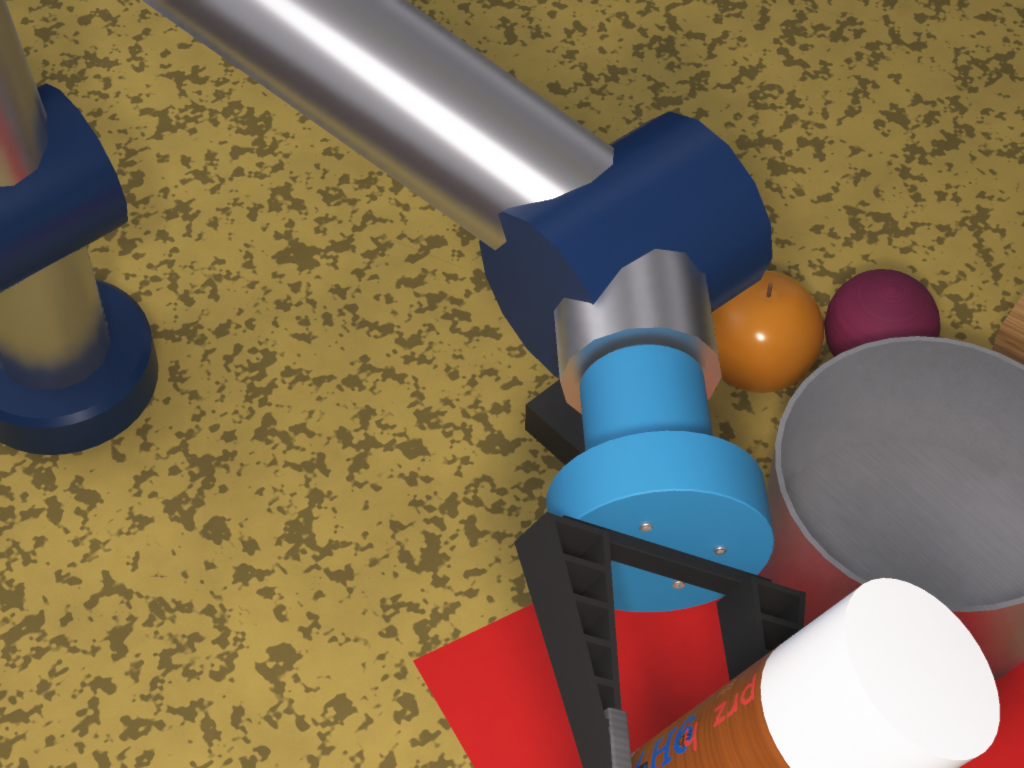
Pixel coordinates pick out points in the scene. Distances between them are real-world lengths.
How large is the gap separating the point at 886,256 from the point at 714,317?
0.158 metres

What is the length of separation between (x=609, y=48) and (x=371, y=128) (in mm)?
539

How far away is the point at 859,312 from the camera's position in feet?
3.491

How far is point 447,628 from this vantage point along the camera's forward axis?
3.305 feet

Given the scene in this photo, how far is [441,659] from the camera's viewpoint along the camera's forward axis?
99.6cm

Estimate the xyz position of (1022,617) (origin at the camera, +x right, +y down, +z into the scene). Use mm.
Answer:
(255, 116, 929)

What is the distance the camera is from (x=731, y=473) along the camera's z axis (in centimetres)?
67.9

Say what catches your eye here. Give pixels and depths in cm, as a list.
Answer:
- ball [879, 310]: 106.0 cm

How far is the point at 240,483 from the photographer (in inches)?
41.77

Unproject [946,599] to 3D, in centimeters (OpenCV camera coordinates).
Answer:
(23.7, 11.8, 101.6)

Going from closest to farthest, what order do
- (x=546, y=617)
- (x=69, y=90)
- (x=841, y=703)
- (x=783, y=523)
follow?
1. (x=841, y=703)
2. (x=546, y=617)
3. (x=783, y=523)
4. (x=69, y=90)

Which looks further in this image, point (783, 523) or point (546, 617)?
point (783, 523)

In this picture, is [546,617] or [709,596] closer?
[546,617]

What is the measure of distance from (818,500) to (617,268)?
35.5 centimetres

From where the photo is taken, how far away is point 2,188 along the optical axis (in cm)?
92.8

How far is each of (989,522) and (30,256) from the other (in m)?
0.542

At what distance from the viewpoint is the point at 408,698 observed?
0.982m

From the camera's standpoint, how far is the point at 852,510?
1.050 metres
